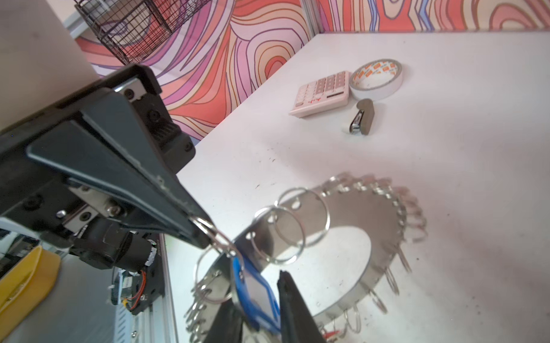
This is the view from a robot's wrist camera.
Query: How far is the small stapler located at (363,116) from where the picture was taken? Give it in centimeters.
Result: approx. 36 centimeters
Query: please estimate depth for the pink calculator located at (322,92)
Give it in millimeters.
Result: approx. 451 millimeters
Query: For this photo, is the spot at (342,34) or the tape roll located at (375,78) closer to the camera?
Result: the tape roll located at (375,78)
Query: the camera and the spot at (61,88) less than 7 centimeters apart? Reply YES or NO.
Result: NO
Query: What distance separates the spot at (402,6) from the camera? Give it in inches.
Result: approx. 19 inches
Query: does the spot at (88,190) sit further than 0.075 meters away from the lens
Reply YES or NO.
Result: YES
